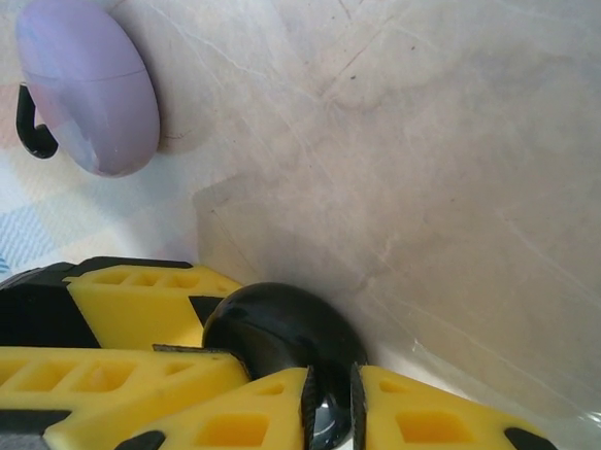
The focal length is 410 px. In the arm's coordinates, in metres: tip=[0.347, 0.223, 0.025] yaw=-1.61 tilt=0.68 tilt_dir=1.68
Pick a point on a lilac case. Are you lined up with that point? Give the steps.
Lilac case: pixel (90, 88)
Going straight down, the gripper lands at: (338, 379)
Error right in the image ≈ -0.072 m
Error up in the image ≈ 0.058 m
Image right, in the arm's axes = (cos(yaw), sin(yaw)) = (cos(-1.61), sin(-1.61)) = (-0.039, -0.999)
Image up, in the arm's axes = (-sin(yaw), cos(yaw)) = (0.999, -0.039)
Move = error right × image right + error up × image up = -0.072 × (-0.039, -0.999) + 0.058 × (0.999, -0.039) = (0.061, 0.070) m
Target = tip + move = (0.347, 0.223) + (0.061, 0.070) = (0.408, 0.293) m
Length of the move = √(0.061² + 0.070²) = 0.093 m
Lined up (within 0.02 m)? 0.093 ≥ 0.02, so no
